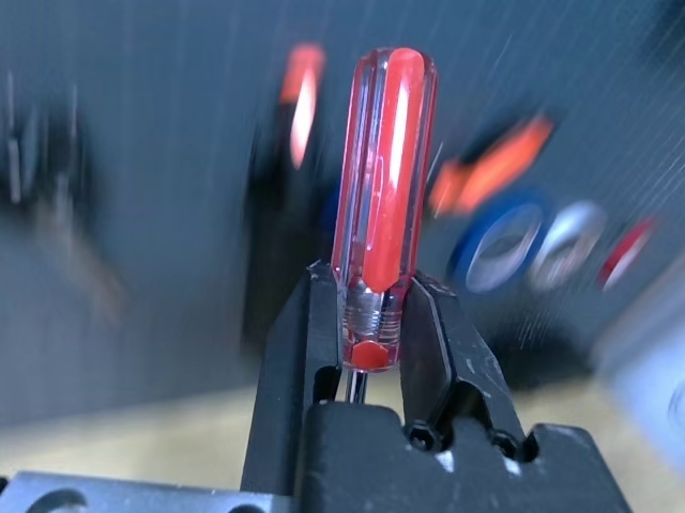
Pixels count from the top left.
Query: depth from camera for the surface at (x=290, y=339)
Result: 8.8 centimetres.
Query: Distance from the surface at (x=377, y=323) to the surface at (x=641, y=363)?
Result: 67.6 centimetres.
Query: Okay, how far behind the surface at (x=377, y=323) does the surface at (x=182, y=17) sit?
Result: 9.4 centimetres.
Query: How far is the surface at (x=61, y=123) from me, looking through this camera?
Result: 21.4 centimetres.
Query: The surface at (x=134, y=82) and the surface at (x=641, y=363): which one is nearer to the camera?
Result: The surface at (x=134, y=82).
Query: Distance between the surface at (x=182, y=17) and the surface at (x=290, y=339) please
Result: 19.2 centimetres.
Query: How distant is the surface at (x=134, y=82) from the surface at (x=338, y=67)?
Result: 11.5 centimetres.
